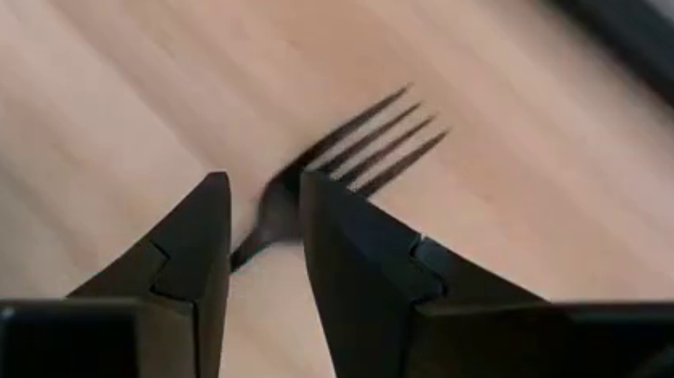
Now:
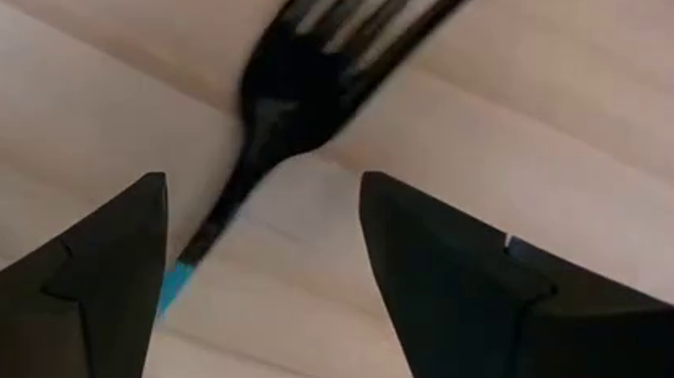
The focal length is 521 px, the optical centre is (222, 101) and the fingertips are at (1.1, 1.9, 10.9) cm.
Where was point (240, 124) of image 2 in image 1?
[258, 213]
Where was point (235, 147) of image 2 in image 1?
[252, 222]
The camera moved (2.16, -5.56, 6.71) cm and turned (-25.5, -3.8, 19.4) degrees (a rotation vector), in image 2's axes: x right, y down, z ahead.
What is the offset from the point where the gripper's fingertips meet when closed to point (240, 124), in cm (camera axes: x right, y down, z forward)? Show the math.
In image 1: (258, 213)
Lens distortion: small
With the camera's turn undone = (258, 213) rotated by (25.5, 3.8, -19.4) degrees = (289, -43)
Shift in y = -43 - 124 = -167 px
Pixels from centre = -43 - 101 = -144 px
Depth = (focal length · move down - pixels from centre · move ahead) / shift = (521 · (-5.56) - (-144) · 6.71) / (-167) = (-2896.76 - (-966.24)) / (-167) = -1930.52 / (-167) = 11.6 cm
Right of the camera = (x - centre x) · depth / focal length = (240 - 222) · 11.6 / 521 = 0.4 cm
Down from the camera = (y - centre y) · depth / focal length = (124 - 101) · 11.6 / 521 = 0.5 cm
Offset = (right, down, depth) - fingertips = (0.4, 0.5, 11.6) - (1.1, 1.9, 10.9) = (-0.7, -1.4, 0.7) cm
Is that point where the fingertips would close? maybe
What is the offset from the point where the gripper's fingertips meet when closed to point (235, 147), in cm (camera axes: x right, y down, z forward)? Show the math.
In image 1: (252, 222)
Lens distortion: small
With the camera's turn undone = (252, 222) rotated by (25.5, 3.8, -19.4) degrees = (286, -33)
Shift in y = -33 - 147 = -180 px
Pixels from centre = -33 - 101 = -134 px
Depth = (focal length · move down - pixels from centre · move ahead) / shift = (521 · (-5.56) - (-134) · 6.71) / (-180) = (-2896.76 - (-899.14)) / (-180) = -1997.62 / (-180) = 11.1 cm
Right of the camera = (x - centre x) · depth / focal length = (235 - 222) · 11.1 / 521 = 0.3 cm
Down from the camera = (y - centre y) · depth / focal length = (147 - 101) · 11.1 / 521 = 1.0 cm
Offset = (right, down, depth) - fingertips = (0.3, 1.0, 11.1) - (1.1, 1.9, 10.9) = (-0.8, -0.9, 0.2) cm
Is that point where the fingertips would close? yes
